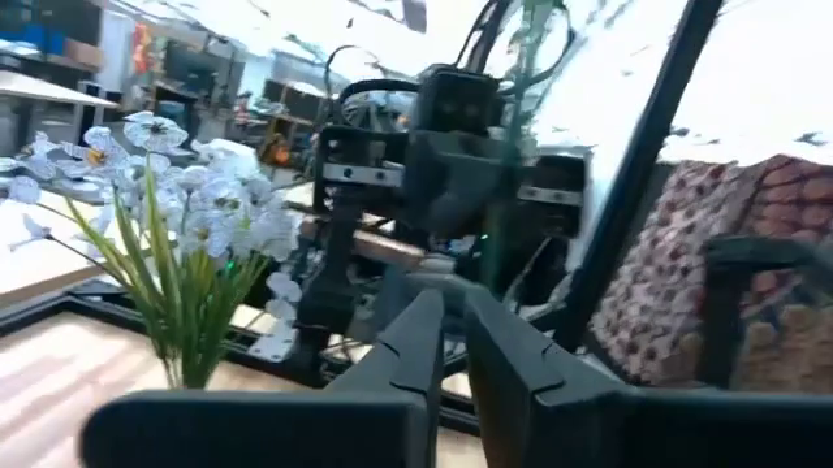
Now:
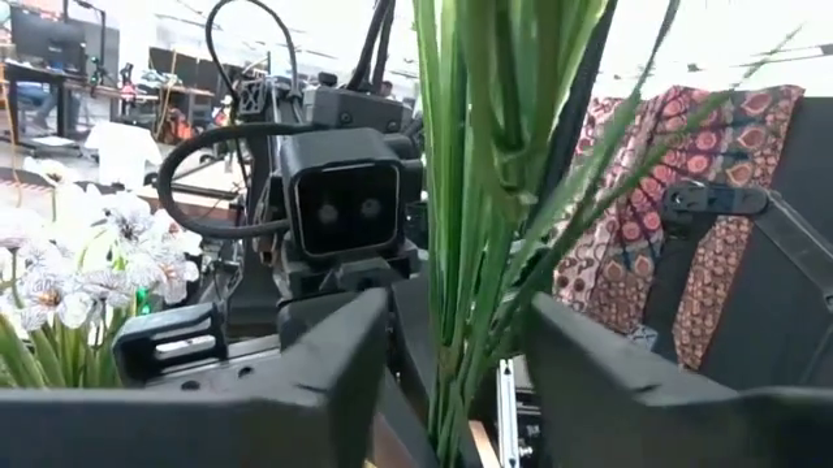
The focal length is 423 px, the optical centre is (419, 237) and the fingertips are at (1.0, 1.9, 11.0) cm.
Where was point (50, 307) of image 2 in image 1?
[200, 239]
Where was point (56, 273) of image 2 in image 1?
[210, 216]
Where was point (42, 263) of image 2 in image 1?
[204, 205]
